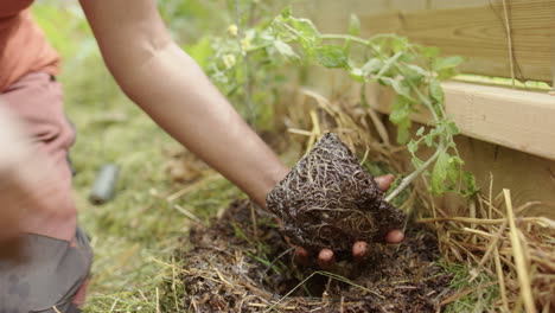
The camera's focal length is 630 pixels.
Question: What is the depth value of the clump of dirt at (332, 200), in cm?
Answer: 62.0 centimeters

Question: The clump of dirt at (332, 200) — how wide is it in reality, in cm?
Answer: 10.6 centimeters

